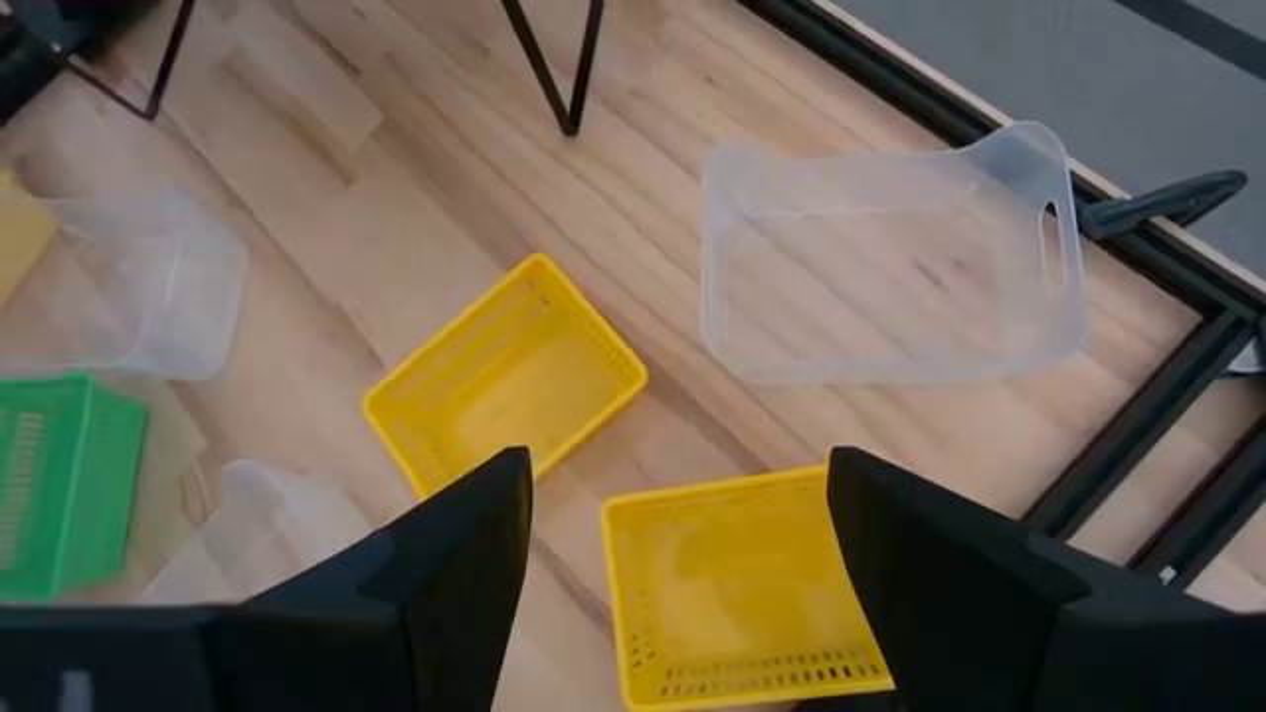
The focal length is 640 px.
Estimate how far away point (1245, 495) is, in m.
0.352
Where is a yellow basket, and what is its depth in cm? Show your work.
Location: (525, 374)
Edge pixels: (445, 327), (557, 460)
Size in the image = √((557 - 445)² + (460 - 327)²) = 174 px
True size ≈ 11.5 cm
Depth = focal length × true size / size in the image = 640 × 11.5 / 174 = 42.3 cm
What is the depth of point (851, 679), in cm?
33.0
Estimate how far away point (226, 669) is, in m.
0.036
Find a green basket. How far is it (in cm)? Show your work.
Location: (64, 554)
Edge pixels: (73, 376), (73, 586)
Size in the image = 586 - 376 = 210 px
True size ≈ 14.6 cm
Depth = focal length × true size / size in the image = 640 × 14.6 / 210 = 44.5 cm
